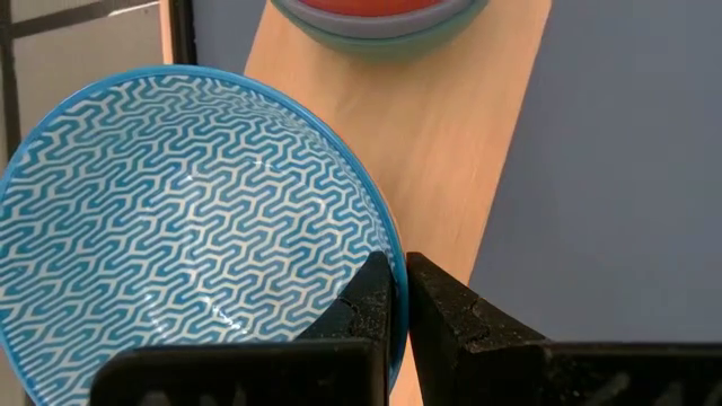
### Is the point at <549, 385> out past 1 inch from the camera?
Yes.

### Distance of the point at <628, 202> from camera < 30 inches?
Yes.

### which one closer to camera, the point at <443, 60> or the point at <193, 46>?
The point at <443, 60>.

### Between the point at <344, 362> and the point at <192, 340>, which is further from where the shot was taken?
The point at <192, 340>.

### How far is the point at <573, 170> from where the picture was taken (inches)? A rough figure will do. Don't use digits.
Fifteen inches.

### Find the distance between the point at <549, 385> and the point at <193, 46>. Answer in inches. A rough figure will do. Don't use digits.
Twenty-two inches.

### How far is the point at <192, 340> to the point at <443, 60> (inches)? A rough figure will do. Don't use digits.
Nine inches.

